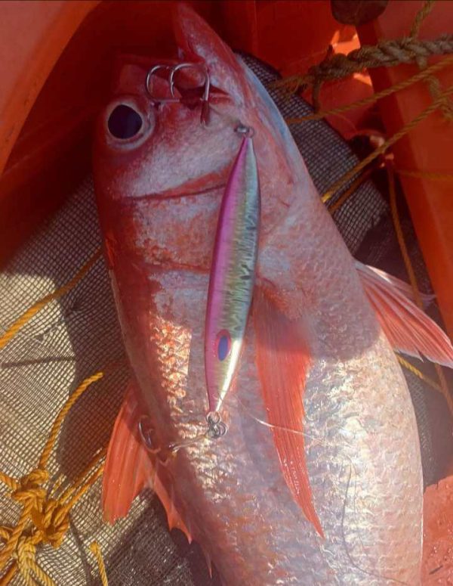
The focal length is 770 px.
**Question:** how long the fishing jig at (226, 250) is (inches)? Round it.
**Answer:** Maybe 7 in.

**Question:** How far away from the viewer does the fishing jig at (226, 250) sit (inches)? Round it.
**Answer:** The camera is 15 in from the fishing jig at (226, 250).

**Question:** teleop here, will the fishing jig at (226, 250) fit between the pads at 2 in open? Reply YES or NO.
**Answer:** YES

